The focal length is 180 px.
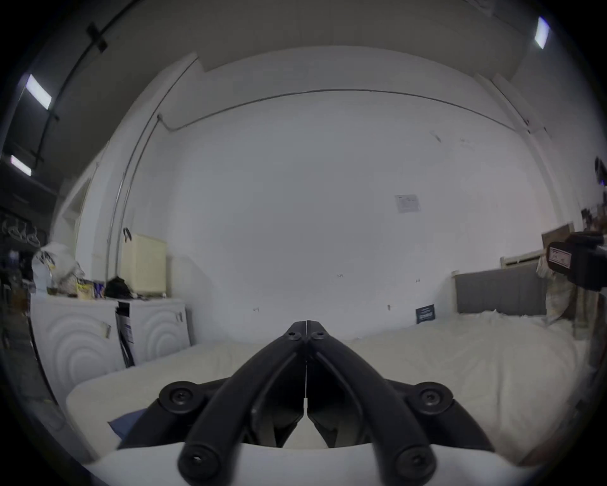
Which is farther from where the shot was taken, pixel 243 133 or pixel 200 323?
pixel 243 133

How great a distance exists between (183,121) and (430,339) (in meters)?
3.51

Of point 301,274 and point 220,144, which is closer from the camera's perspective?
point 301,274

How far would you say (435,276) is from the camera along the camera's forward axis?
1.16 meters

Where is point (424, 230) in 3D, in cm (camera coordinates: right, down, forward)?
(97.7, -10.7, 125.5)

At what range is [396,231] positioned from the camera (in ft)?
4.19

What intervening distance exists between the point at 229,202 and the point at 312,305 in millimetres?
1109

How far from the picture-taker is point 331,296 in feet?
4.00

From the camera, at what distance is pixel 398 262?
122.5 centimetres

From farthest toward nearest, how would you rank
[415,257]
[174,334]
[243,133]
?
[243,133]
[415,257]
[174,334]

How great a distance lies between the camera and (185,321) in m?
1.13

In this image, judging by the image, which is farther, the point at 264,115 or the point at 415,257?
the point at 264,115

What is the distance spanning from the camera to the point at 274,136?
1.60 meters

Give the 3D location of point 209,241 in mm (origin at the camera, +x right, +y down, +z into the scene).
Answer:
(-816, -18, 1415)

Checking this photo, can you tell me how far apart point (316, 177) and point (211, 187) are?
1.01m

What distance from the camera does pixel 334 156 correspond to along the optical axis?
1.48m

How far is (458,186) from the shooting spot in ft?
4.28

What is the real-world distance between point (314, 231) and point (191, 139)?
2035 millimetres

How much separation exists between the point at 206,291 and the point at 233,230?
0.56 metres

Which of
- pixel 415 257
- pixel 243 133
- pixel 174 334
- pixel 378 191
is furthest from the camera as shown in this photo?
pixel 243 133

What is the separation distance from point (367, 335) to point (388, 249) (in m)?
0.65

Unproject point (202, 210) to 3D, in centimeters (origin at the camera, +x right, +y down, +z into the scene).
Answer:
(-94.2, -31.1, 149.4)

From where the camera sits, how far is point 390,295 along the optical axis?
117.6 cm
